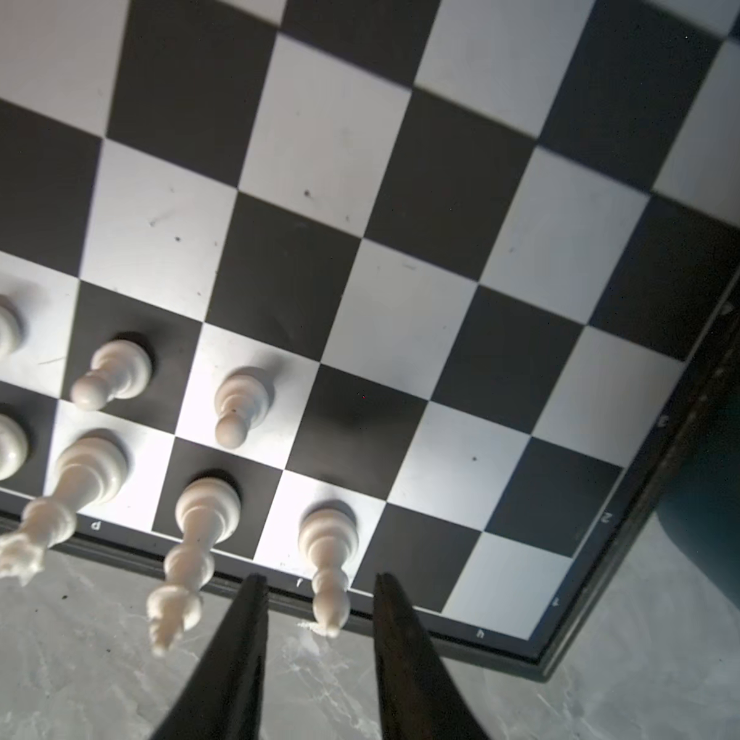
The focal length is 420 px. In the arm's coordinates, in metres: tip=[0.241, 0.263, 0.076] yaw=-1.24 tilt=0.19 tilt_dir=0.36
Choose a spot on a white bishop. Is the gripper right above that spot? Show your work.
White bishop: at (327, 538)
Going straight down, the gripper lands at: (315, 487)
Gap right in the image ≈ 0.004 m
Gap up in the image ≈ -0.011 m
Image right, in the arm's axes = (cos(yaw), sin(yaw)) = (cos(-1.24), sin(-1.24)) = (0.325, -0.946)
Image up, in the arm's axes = (-sin(yaw), cos(yaw)) = (0.946, 0.325)
Move = gap right × image right + gap up × image up = 0.004 × (0.325, -0.946) + (-0.011) × (0.946, 0.325) = (-0.009, -0.007) m
New position = tip + move = (0.241, 0.263) + (-0.009, -0.007) = (0.232, 0.256) m
Length of the move = √((-0.009)² + (-0.007)²) = 0.011 m
Lined up (within 0.02 m)? 0.011 < 0.02, so yes
